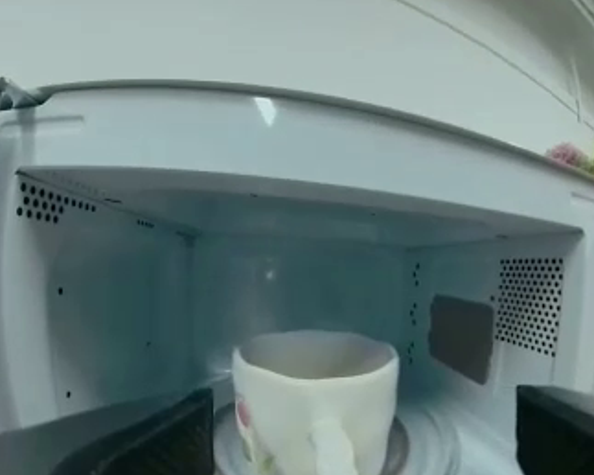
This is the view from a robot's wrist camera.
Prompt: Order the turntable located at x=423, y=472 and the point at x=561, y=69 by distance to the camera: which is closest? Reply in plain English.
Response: Depth-wise, of the turntable located at x=423, y=472 and the point at x=561, y=69, the nearer is the turntable located at x=423, y=472.

